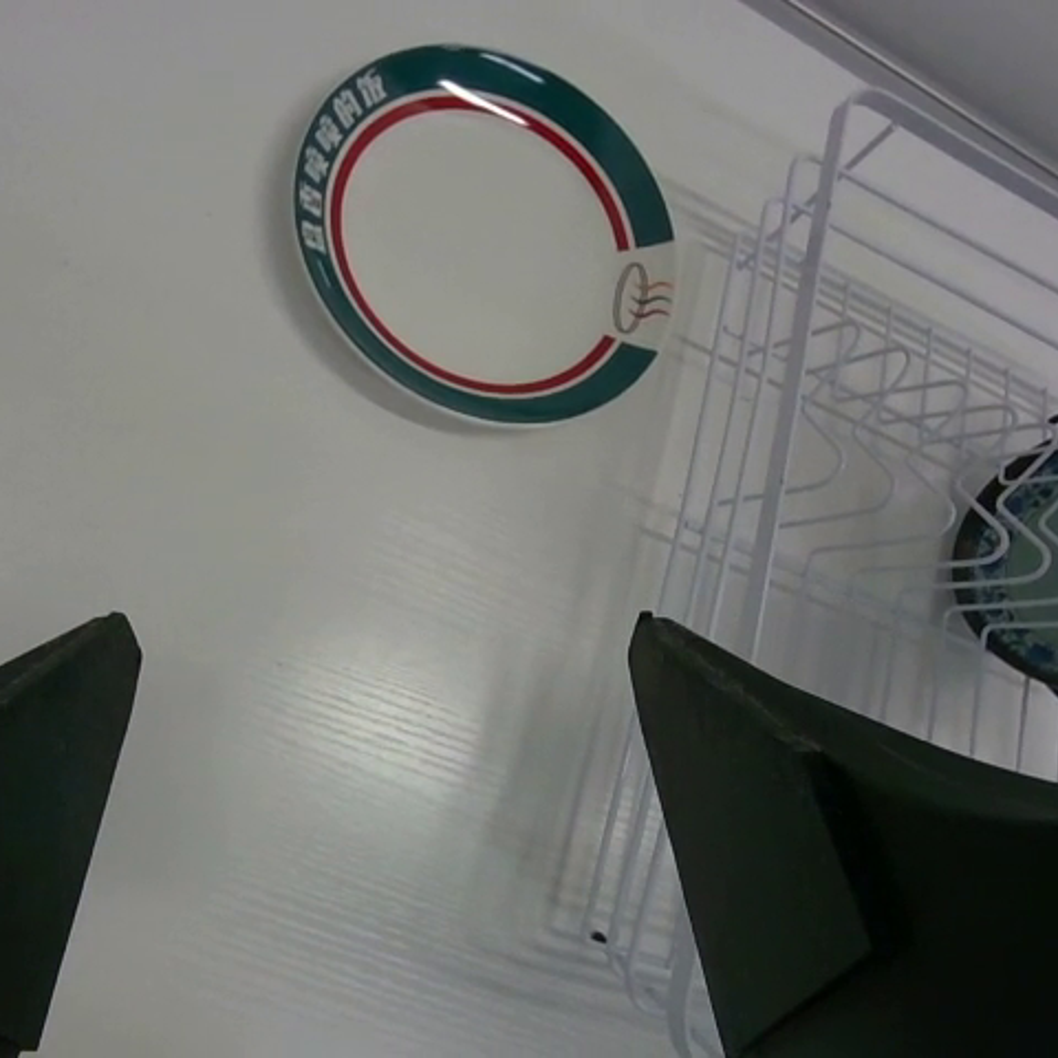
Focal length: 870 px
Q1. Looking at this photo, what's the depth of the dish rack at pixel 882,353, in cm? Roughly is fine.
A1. It's roughly 49cm from the lens.

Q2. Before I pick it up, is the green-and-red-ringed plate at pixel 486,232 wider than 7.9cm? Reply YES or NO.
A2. YES

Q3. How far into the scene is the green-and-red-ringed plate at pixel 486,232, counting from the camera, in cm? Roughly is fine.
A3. Close to 42cm.

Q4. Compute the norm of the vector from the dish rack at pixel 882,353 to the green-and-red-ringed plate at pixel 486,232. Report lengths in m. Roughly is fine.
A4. approx 0.25m

